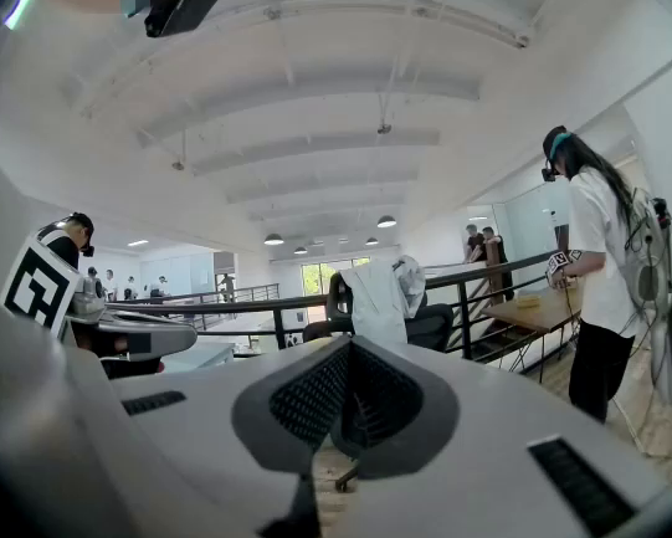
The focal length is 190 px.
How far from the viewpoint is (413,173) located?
4719 mm

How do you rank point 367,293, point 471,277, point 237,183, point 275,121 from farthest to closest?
point 237,183 > point 275,121 > point 471,277 > point 367,293

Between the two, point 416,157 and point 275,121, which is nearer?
point 275,121

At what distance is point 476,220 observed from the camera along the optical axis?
3.919 metres

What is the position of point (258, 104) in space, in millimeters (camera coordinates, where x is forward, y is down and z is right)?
(2212, -2539, -1273)

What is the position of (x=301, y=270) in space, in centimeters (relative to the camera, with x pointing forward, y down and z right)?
(710.6, 5.7, -132.4)

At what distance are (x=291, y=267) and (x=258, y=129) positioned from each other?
5.008m

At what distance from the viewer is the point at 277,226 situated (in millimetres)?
6762

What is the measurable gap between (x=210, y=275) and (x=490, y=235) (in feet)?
27.805

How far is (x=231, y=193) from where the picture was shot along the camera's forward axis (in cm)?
485.2

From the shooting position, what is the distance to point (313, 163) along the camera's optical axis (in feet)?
13.405

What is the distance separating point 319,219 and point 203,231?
3913 mm

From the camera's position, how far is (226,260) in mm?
6663

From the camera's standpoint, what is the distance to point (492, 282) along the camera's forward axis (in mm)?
2984

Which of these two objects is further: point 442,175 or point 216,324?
point 216,324

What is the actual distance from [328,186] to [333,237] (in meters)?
2.327

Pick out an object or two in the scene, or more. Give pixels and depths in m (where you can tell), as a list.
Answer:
- chair (429, 323): 0.620 m
- garment (378, 297): 0.471 m
- person (605, 297)

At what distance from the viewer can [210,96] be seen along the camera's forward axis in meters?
1.809
